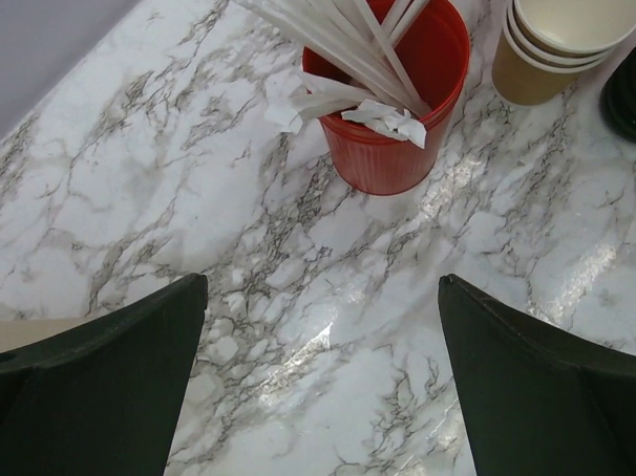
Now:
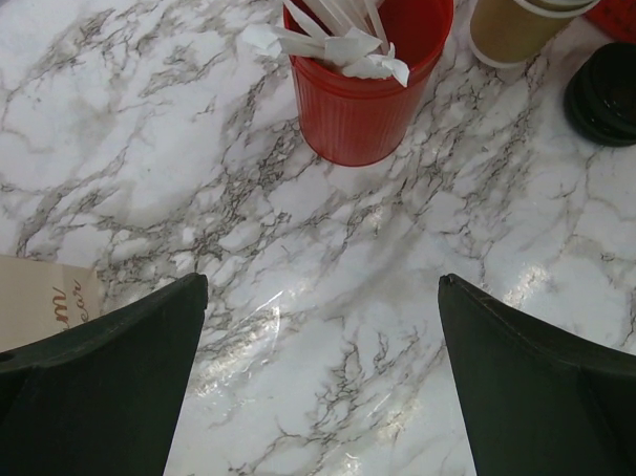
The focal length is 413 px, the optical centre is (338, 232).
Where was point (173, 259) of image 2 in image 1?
[226, 300]
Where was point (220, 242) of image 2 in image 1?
[268, 281]
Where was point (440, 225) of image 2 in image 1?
[481, 246]
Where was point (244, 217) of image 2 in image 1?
[287, 255]
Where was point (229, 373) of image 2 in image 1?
[286, 406]
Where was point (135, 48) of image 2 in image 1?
[175, 105]
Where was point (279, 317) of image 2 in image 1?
[329, 349]
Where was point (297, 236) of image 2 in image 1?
[339, 269]
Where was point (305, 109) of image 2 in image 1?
[335, 151]
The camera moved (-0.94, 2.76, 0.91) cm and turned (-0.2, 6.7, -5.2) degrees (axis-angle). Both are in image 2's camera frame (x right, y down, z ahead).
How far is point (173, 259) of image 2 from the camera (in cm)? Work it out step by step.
In image 1: (226, 300)
Lens distortion: small
With the camera's turn undone = (226, 300) rotated by (0.2, -6.7, 5.2) degrees = (166, 288)
Shift in y = 288 - 259 = 29 px
Pixels from centre = 288 - 232 = 56 px
Depth = (focal length * move down - pixels from centre * move ahead) / shift = (413 * 2.76 - 56 * 0.91) / 29 = (1139.88 - 50.96) / 29 = 1088.92 / 29 = 37.5 cm
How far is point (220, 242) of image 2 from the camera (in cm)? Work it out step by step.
In image 1: (268, 281)
Lens distortion: small
With the camera's turn undone = (268, 281) rotated by (0.2, -6.7, 5.2) degrees = (213, 272)
Shift in y = 272 - 242 = 30 px
Pixels from centre = 272 - 232 = 40 px
Depth = (focal length * move down - pixels from centre * move ahead) / shift = (413 * 2.76 - 40 * 0.91) / 30 = (1139.88 - 36.4) / 30 = 1103.48 / 30 = 36.8 cm
